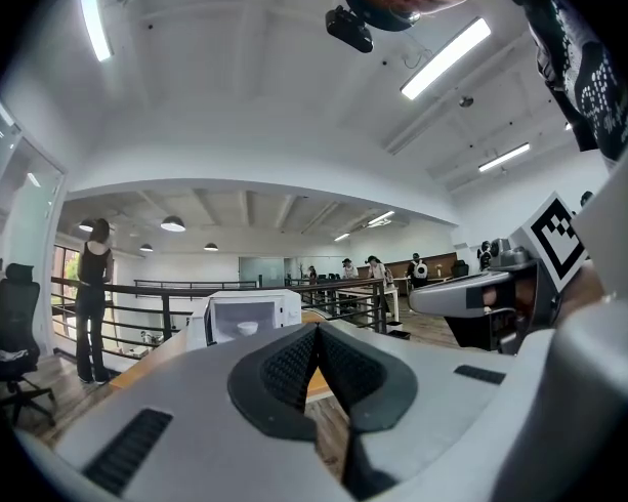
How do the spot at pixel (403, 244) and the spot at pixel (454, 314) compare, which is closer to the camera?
the spot at pixel (454, 314)

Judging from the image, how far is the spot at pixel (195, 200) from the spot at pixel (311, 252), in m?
4.17 metres

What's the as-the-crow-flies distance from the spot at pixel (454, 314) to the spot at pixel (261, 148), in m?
2.15 metres

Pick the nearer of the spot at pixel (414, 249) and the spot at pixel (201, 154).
the spot at pixel (201, 154)

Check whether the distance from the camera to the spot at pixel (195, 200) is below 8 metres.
yes

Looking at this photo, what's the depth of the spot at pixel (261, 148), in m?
1.63 metres

